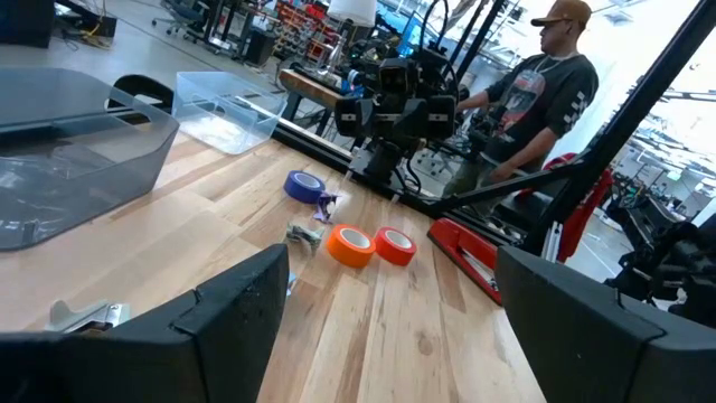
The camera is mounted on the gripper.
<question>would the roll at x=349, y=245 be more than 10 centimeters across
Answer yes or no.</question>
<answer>no</answer>
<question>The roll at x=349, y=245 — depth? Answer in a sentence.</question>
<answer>In this image, the depth of the roll at x=349, y=245 is roughly 45.6 centimeters.</answer>
